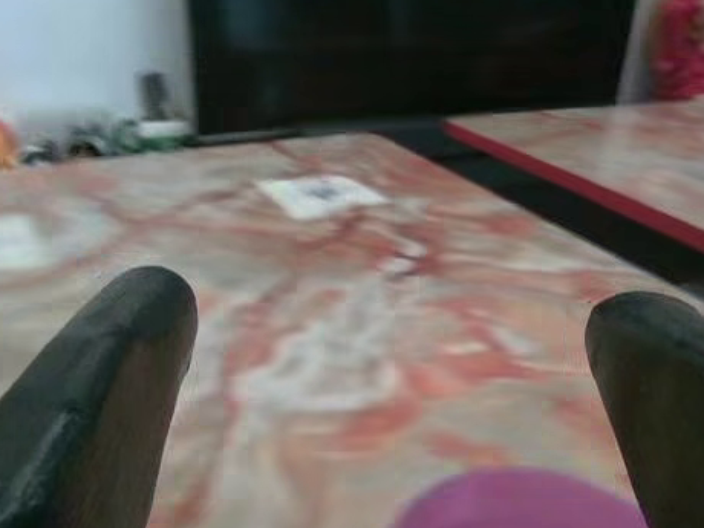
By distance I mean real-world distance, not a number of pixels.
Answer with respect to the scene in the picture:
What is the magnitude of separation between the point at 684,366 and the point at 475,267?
0.400m

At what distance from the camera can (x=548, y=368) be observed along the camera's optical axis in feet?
1.166

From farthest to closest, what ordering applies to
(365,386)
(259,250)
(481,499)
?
(259,250) > (365,386) > (481,499)

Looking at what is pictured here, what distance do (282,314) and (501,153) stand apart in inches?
17.94

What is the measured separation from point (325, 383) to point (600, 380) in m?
0.249

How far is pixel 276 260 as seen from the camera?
472 millimetres

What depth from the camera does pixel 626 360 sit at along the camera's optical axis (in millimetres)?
88

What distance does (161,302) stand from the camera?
0.299 feet

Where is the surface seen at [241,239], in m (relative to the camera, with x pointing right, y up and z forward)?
(-0.091, 0.020, 0.506)

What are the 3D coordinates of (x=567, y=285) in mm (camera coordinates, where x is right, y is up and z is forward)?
(157, -16, 450)

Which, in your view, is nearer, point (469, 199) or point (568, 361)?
point (568, 361)

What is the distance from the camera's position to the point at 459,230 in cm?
53.6

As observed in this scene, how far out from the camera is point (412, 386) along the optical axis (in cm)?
33.5

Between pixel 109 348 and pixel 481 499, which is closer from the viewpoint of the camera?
pixel 109 348

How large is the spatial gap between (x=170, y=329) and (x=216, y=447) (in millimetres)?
216

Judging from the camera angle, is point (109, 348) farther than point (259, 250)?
No

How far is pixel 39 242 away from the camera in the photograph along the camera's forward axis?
49.0 cm

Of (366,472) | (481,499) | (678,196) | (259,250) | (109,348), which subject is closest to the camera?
(109,348)

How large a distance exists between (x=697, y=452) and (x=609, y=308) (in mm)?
27

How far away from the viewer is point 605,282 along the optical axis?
457 mm

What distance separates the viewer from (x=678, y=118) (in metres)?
0.929

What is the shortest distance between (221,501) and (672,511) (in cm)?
21.7

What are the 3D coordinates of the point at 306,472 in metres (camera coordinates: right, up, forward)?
(-0.021, -0.094, 0.277)
